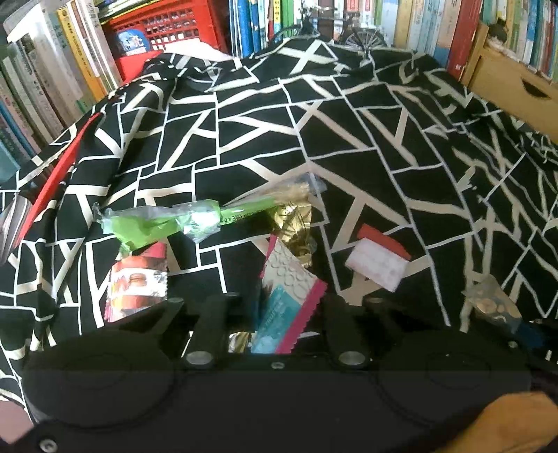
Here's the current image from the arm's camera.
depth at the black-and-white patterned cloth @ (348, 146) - 25 centimetres
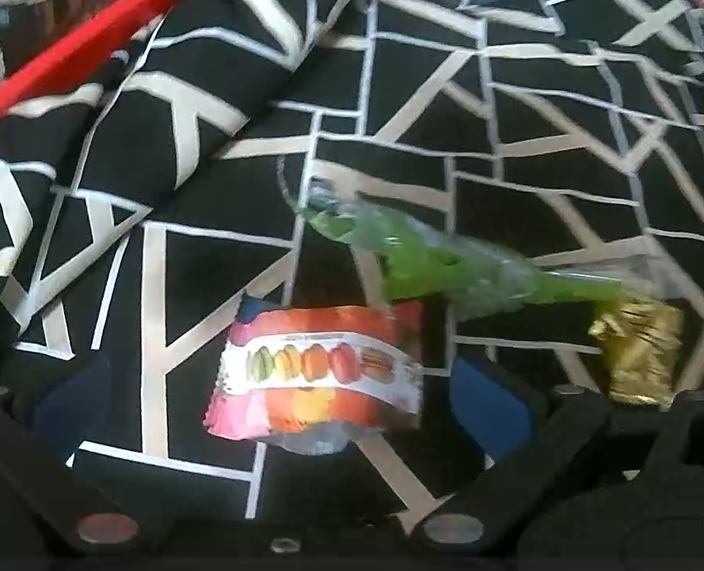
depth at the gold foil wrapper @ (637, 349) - 22 centimetres
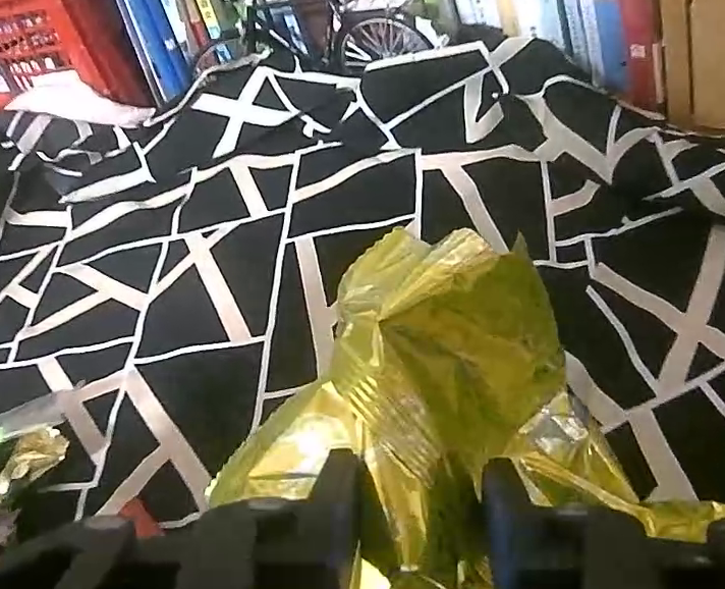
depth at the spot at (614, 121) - 33 centimetres
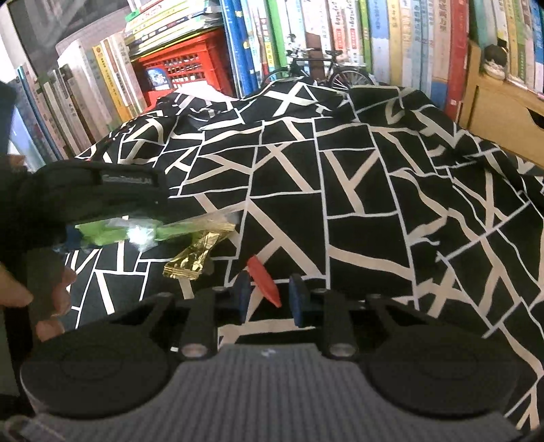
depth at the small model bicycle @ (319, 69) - 33 centimetres
